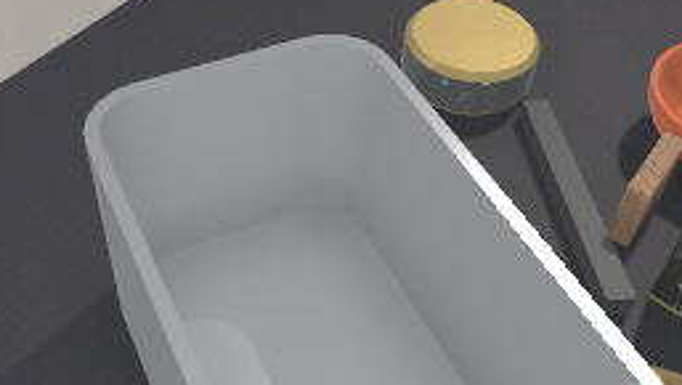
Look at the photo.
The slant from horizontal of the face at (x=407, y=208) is 90 deg.
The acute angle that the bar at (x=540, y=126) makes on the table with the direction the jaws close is 84 deg.
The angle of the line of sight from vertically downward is 43 deg.
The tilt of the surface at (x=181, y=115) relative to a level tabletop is 90 deg.
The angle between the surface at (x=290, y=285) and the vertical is 90 deg.
